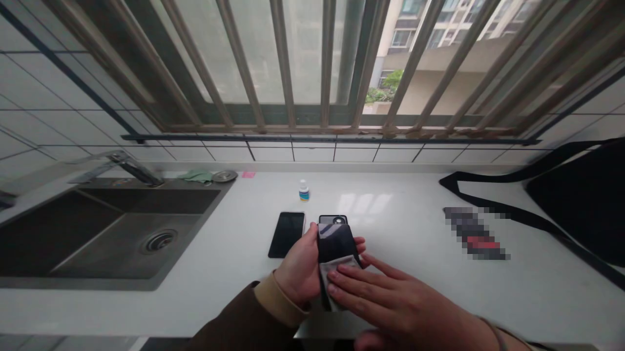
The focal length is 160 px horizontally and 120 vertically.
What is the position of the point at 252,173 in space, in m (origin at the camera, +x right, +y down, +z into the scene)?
(-0.248, -0.012, 0.601)

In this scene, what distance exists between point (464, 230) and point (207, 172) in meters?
0.838

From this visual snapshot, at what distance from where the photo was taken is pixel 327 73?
0.381 m

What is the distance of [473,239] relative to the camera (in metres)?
0.374

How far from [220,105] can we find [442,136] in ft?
2.254

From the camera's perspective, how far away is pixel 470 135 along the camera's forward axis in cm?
50.1

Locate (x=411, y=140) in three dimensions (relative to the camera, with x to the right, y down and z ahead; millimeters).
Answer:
(312, -157, 516)

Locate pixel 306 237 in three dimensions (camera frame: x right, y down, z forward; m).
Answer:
(-0.019, 0.146, 0.279)

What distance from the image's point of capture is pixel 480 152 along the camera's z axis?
598 mm

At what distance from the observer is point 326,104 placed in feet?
1.457

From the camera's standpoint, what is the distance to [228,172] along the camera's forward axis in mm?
586

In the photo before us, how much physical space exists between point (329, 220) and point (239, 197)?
0.315 m

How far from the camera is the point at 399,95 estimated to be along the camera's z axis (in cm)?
41.5

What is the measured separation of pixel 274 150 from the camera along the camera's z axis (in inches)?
22.41

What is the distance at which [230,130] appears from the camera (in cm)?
50.0

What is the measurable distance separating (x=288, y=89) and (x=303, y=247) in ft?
1.604

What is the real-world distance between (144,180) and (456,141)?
103.0 cm
